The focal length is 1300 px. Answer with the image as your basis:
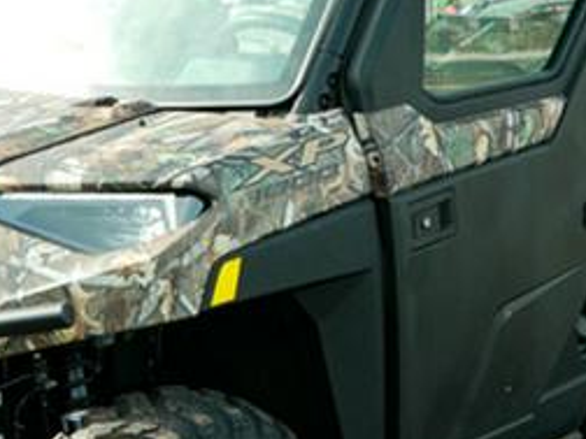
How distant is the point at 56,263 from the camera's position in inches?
107

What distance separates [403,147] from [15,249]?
3.17 feet

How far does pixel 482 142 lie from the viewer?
3.37 metres

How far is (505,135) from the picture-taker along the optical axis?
3444 millimetres

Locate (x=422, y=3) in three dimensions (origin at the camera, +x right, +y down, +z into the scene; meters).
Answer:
(0.32, -0.53, 3.18)

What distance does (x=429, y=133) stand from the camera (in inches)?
127

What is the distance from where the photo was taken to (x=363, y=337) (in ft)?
10.3

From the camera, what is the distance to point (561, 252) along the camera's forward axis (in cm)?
369

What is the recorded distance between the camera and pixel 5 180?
2.81 meters

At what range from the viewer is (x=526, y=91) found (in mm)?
3524

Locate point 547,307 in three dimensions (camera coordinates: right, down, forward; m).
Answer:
(0.72, 0.25, 3.69)

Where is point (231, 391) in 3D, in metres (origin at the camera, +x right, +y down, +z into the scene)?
(-0.16, 0.44, 3.36)

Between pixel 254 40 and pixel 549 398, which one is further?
pixel 549 398

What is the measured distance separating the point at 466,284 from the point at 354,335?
0.39m

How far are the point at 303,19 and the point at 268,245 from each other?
1.88 feet

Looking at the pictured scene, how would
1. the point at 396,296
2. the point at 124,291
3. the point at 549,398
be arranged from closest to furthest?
the point at 124,291 → the point at 396,296 → the point at 549,398

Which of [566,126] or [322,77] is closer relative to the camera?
[322,77]

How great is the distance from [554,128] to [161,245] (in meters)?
1.38

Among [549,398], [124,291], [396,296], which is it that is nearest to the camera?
[124,291]

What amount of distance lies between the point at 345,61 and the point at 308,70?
3.7 inches

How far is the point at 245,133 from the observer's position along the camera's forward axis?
2.93 metres

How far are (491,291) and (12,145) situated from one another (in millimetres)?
1315

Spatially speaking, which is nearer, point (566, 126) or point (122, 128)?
point (122, 128)
